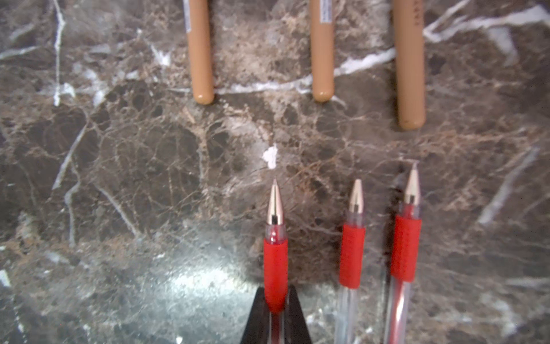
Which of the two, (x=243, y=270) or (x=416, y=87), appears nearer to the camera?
(x=416, y=87)

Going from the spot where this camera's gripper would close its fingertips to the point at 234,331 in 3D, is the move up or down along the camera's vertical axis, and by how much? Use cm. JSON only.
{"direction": "down", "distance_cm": 3.8}

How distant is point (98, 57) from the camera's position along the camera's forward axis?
0.108 meters

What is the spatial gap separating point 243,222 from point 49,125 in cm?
12.7

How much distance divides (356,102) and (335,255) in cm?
7.7

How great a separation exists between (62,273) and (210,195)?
0.359ft

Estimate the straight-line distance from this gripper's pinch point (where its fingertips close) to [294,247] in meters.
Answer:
0.021

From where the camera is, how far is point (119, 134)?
0.363 feet

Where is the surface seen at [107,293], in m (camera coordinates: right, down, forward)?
(-0.103, 0.070, 0.120)

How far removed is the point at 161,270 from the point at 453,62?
18.7 centimetres

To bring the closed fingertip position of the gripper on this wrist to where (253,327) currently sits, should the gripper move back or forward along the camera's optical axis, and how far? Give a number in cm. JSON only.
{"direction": "back", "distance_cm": 2.9}

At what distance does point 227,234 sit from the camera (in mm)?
110

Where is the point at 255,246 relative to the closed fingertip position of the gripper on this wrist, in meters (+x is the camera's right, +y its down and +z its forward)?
(-0.009, -0.011, 0.015)

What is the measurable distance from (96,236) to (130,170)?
45 millimetres

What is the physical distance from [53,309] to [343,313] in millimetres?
181

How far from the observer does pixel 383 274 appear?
0.345ft

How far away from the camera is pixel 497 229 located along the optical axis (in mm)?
98

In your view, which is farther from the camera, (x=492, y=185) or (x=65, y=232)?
(x=65, y=232)

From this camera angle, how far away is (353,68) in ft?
0.319

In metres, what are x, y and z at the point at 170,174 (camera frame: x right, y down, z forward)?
(-0.059, 0.001, 0.110)

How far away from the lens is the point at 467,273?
0.101 meters

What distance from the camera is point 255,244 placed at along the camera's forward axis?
0.359ft

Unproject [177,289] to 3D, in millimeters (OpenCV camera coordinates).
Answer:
(-58, 66, 116)

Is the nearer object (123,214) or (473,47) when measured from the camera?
(473,47)

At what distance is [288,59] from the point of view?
100mm
